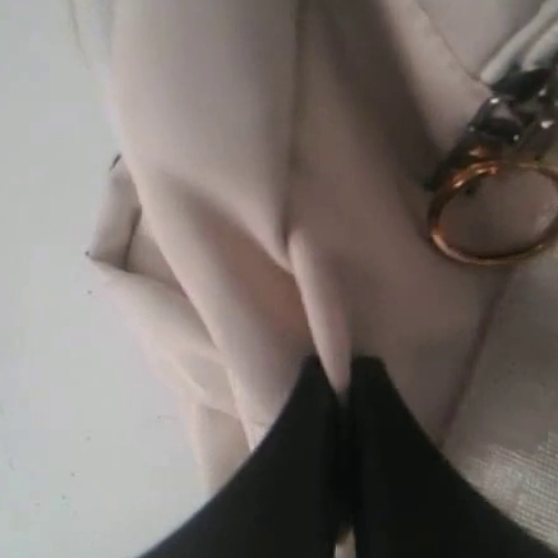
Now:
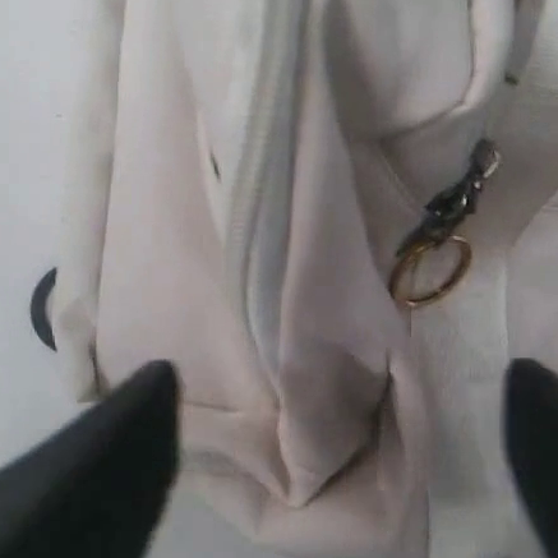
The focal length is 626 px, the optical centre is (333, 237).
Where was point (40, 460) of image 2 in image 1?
on the gripper
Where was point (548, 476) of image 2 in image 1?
on the gripper
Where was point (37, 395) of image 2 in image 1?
out of view
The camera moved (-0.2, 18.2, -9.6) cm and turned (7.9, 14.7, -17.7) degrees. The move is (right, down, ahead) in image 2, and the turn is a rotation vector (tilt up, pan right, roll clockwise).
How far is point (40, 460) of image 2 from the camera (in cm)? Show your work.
Same point in image 1: it moves with the camera, so can't triangulate
Depth ≈ 8.2 cm
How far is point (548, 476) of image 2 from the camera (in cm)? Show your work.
Same point in image 1: it moves with the camera, so can't triangulate
Depth ≈ 10.1 cm
